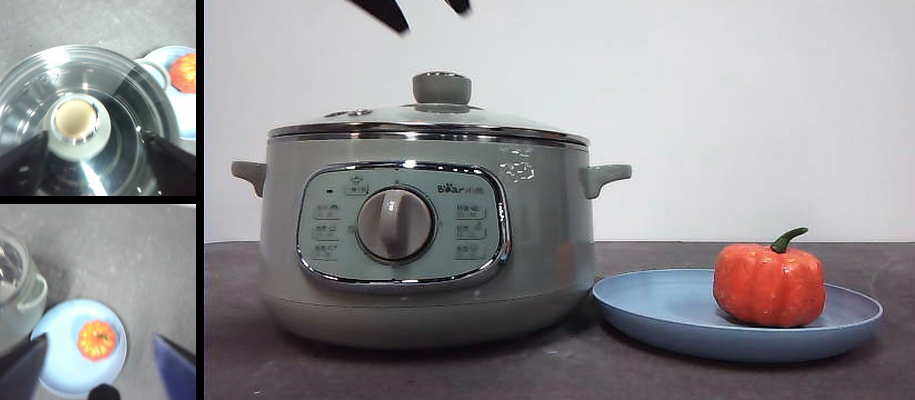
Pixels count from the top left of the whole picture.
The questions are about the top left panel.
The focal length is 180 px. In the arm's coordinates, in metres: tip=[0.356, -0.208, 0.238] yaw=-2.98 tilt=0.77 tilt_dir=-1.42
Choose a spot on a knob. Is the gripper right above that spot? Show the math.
Knob: at (76, 119)
Spot straight below the gripper: (95, 149)
Error right in the image: about -0.018 m
Error up in the image: about 0.024 m
Image right, in the arm's axes = (cos(yaw), sin(yaw)) = (cos(-2.98), sin(-2.98)) = (-0.987, -0.161)
Image up, in the arm's axes = (-sin(yaw), cos(yaw)) = (0.161, -0.987)
Move = error right * image right + error up * image up = -0.018 * (-0.987, -0.161) + 0.024 * (0.161, -0.987) = (0.022, -0.021) m
Goal = tip + move = (0.356, -0.208) + (0.022, -0.021) = (0.378, -0.229) m
Distance to move = sqrt(0.022^2 + (-0.021)^2) = 0.030 m
Lined up (within 0.02 m)? 0.030 >= 0.02, so no
